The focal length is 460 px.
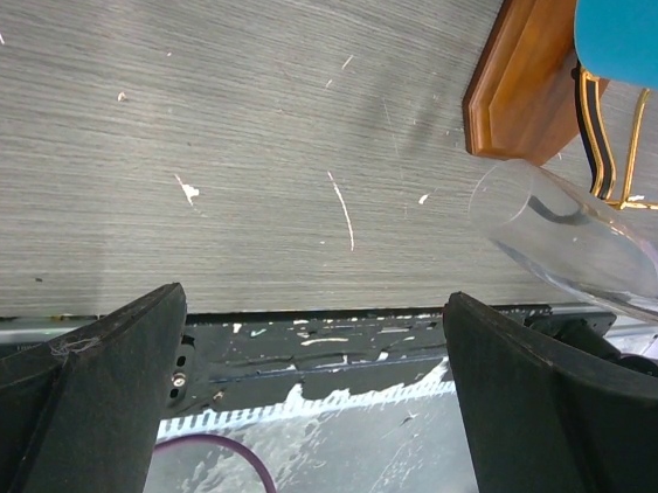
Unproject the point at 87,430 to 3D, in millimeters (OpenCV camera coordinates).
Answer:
(-46, 35, 86)

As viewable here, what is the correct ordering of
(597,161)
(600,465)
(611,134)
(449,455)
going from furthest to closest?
1. (449,455)
2. (611,134)
3. (597,161)
4. (600,465)

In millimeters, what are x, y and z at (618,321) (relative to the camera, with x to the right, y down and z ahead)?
(440, 114, 697)

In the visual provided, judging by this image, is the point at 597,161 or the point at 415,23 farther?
the point at 597,161

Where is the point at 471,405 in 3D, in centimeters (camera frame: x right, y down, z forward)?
(3.8, 4.3, 12.3)

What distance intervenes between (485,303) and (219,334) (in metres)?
0.298

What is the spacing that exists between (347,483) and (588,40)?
1.860ft

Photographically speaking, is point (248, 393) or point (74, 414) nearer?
point (74, 414)

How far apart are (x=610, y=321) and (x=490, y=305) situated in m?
0.270

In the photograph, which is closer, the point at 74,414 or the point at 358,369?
the point at 74,414

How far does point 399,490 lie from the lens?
678 millimetres

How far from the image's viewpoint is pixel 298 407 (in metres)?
0.457

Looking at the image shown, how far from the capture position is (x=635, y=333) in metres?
0.751

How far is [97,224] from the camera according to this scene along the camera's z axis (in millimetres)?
273

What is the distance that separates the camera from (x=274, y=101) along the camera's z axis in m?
0.279

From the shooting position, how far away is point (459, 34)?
309 mm

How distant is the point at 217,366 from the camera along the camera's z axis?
15.02 inches

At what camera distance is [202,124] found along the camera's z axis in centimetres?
26.8

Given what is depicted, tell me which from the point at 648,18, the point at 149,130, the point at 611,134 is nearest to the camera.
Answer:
the point at 648,18

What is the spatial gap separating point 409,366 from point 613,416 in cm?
45.4

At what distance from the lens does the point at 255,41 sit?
0.255 m

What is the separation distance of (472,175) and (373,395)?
0.263m

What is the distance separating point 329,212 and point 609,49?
201 mm
